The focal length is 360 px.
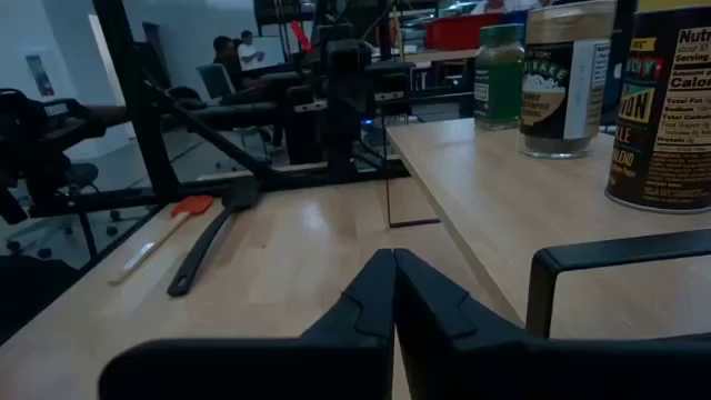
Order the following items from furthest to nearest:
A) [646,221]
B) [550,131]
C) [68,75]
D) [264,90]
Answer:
[68,75] > [264,90] > [550,131] > [646,221]

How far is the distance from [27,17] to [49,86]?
0.701m

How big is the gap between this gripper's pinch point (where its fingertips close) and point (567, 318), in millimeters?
70

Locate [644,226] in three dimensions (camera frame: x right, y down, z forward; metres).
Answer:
(0.143, 0.012, 0.179)

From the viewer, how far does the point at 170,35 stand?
416.5 centimetres

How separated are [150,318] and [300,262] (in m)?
0.177

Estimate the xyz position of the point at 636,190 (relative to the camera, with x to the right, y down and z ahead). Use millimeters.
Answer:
(149, -6, 193)

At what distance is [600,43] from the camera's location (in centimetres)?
25.6

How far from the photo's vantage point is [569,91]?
0.266 m

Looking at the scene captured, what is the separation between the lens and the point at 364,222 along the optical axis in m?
0.565

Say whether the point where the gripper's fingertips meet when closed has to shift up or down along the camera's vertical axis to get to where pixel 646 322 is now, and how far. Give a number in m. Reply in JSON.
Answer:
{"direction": "down", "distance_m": 0.023}

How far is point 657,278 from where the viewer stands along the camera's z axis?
0.466ft

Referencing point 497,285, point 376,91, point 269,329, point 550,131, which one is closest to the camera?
point 497,285

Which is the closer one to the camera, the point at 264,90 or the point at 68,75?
the point at 264,90

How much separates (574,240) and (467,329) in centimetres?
14.3

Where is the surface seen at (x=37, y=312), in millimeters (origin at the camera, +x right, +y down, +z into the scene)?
(-375, 129, 417)

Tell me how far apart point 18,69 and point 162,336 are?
5170 millimetres

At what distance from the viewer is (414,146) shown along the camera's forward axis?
0.380 metres

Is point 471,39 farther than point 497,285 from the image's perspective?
Yes

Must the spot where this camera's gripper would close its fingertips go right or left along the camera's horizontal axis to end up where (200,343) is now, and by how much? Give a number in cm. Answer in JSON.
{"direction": "left", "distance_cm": 2.6}

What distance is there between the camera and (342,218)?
591 millimetres

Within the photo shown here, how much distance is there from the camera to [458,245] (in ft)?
0.623

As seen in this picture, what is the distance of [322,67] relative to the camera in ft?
1.978

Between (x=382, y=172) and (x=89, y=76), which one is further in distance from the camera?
(x=89, y=76)

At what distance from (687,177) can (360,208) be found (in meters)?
0.470

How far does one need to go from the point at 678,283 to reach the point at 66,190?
3.463 ft

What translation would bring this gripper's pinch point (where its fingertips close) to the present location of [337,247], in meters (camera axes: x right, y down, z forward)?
(-0.041, 0.044, 0.391)
